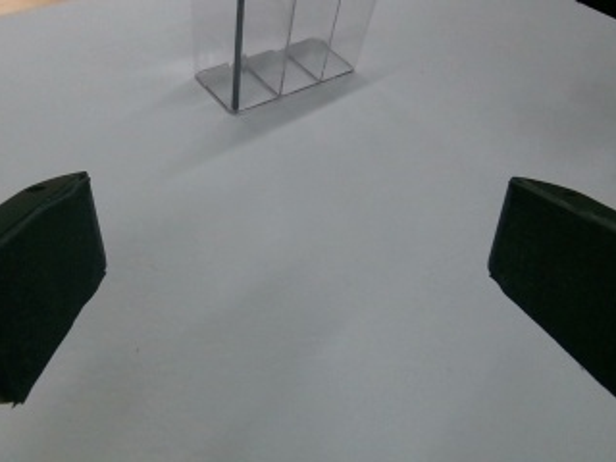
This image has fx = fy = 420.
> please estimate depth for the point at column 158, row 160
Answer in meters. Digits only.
0.262
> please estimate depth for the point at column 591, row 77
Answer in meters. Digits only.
0.422
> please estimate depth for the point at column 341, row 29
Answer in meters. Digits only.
0.307
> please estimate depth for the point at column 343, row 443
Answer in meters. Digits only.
0.182
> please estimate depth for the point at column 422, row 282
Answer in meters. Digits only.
0.241
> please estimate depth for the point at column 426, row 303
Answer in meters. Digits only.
0.233
